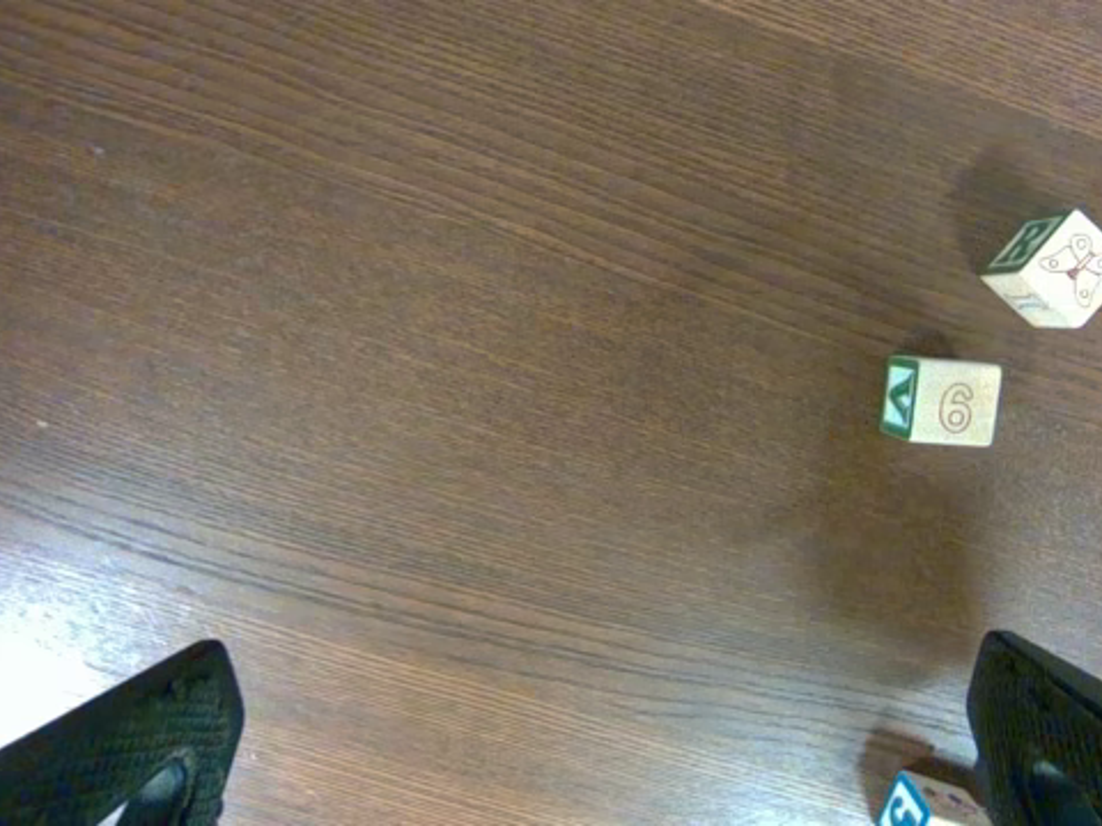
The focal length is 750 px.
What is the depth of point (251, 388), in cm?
29.2
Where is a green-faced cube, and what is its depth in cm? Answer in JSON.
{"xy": [1059, 267], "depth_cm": 26.1}
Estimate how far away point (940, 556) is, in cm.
30.7
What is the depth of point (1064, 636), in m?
0.313
